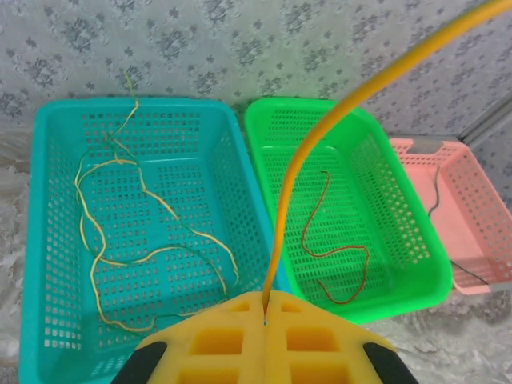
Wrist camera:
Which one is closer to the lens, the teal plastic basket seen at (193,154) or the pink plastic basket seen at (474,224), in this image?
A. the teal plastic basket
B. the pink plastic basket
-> A. the teal plastic basket
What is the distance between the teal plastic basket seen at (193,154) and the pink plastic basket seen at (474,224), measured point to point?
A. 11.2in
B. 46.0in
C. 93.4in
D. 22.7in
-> D. 22.7in
